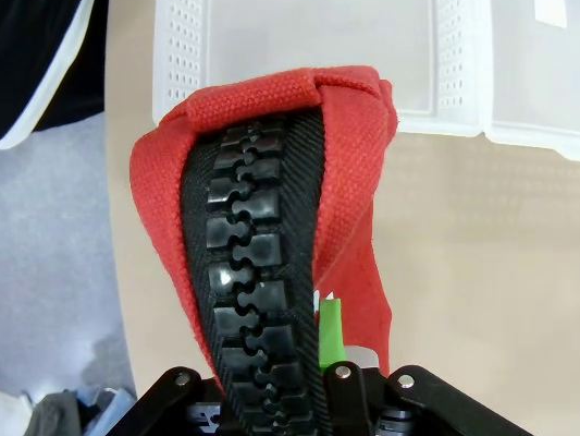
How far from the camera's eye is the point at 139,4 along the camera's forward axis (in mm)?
292

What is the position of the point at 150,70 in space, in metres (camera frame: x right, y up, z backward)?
(-0.117, 0.126, -0.305)

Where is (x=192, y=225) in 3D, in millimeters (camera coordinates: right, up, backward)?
(-18, -1, -72)

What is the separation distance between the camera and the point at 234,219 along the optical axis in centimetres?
6.7

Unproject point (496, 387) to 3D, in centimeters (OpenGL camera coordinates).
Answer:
(22.3, -18.0, -35.6)

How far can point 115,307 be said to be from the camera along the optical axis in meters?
1.404

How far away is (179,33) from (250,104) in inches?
8.23

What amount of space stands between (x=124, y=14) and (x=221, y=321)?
1.077 feet

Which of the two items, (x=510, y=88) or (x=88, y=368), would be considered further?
(x=88, y=368)

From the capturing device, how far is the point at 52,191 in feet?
4.312

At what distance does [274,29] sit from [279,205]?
0.269 metres

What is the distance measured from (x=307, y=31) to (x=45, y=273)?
1558mm

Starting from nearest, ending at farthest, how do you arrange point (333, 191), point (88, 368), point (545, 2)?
1. point (333, 191)
2. point (545, 2)
3. point (88, 368)

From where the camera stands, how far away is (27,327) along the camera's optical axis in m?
1.490

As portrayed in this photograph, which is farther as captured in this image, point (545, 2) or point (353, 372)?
point (545, 2)

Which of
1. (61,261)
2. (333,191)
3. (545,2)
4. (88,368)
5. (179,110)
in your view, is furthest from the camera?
(88,368)

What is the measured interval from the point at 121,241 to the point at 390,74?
277mm

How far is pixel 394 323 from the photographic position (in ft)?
1.132

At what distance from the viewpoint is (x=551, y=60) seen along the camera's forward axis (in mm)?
277

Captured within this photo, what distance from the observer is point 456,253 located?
1.070 ft

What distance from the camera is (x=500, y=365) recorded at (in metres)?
0.350

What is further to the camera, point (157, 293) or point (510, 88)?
point (157, 293)

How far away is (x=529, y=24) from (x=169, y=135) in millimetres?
339
